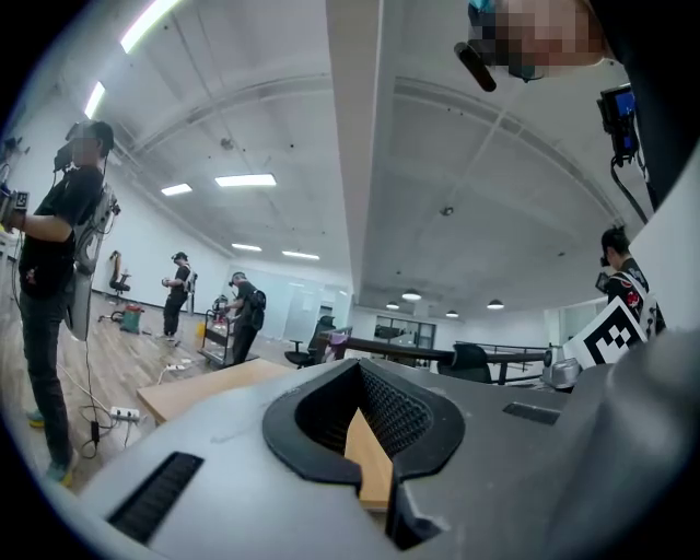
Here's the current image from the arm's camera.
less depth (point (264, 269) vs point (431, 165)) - Point (431, 165)
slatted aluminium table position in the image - No slatted aluminium table in this image
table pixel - (213, 384)
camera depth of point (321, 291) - 6.01m
